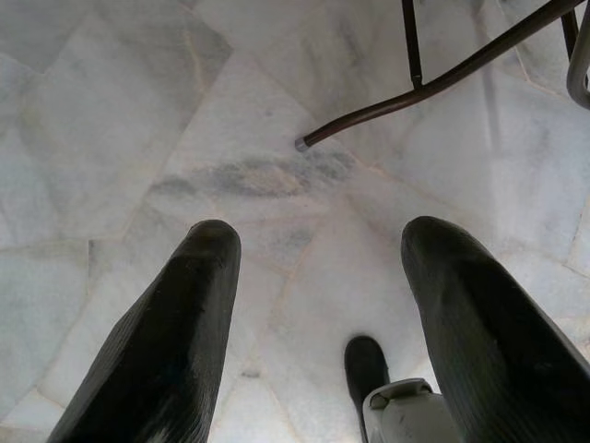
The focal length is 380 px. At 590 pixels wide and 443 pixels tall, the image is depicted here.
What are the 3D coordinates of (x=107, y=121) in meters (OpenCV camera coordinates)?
(-0.402, -0.210, 0.783)

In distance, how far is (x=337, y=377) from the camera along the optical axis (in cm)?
64.8

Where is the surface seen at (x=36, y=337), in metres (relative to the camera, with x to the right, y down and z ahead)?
(-0.489, 0.214, 0.694)

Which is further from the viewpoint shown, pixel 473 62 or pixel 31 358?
pixel 31 358

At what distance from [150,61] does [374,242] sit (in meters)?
0.607

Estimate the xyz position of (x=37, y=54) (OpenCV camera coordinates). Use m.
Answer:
(-0.597, -0.380, 0.849)

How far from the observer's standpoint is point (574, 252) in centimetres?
67.2

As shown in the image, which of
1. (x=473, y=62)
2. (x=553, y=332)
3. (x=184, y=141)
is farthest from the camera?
(x=184, y=141)

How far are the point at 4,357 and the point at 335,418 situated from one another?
0.613 m

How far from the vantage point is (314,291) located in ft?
2.209

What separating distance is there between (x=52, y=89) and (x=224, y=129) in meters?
0.428

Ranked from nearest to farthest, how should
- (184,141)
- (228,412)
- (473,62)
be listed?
(473,62) → (228,412) → (184,141)

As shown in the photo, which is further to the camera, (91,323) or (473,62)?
(91,323)

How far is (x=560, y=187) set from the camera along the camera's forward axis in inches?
26.89

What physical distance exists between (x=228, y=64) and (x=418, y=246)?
773 mm

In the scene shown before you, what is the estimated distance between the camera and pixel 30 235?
0.729m

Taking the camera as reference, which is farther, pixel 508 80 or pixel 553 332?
pixel 508 80

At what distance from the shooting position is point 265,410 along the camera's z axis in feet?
2.112

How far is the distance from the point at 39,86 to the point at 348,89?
0.687m

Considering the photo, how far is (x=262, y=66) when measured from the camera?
76.1 centimetres

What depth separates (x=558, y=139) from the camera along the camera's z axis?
699mm

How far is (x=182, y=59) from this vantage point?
789 millimetres

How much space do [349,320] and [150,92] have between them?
23.98 inches
